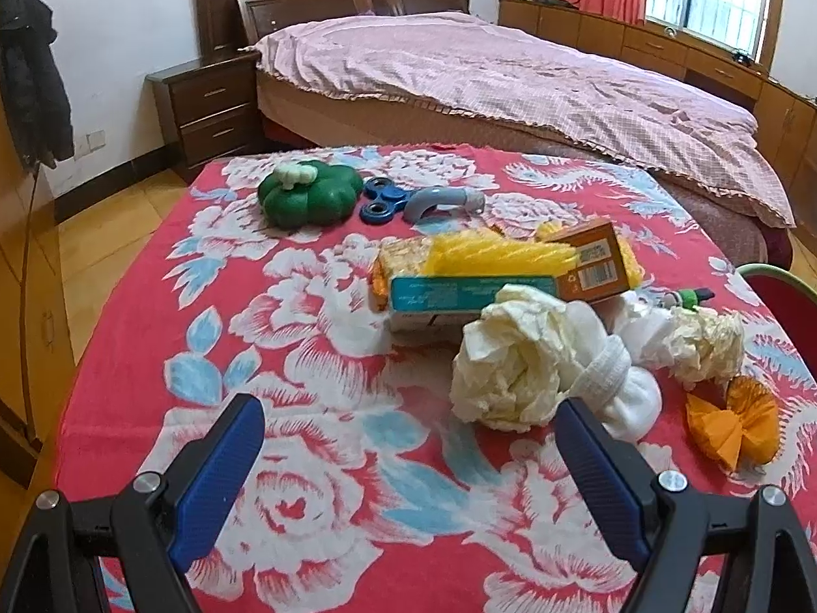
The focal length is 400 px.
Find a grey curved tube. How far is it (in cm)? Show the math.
Pixel: (472, 200)
Opposite edges: (405, 207), (483, 195)
Span in the image = √((483 − 405)² + (207 − 195)²) = 79 px
Real span ≈ 7.0 cm
Distance = focal length × real span ÷ span in the image = 400 × 7.0 ÷ 79 = 35.4 cm
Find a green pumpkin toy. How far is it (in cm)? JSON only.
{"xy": [309, 192], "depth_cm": 31.7}
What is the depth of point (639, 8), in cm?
226.0
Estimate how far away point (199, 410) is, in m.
0.19
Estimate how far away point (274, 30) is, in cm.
159.1
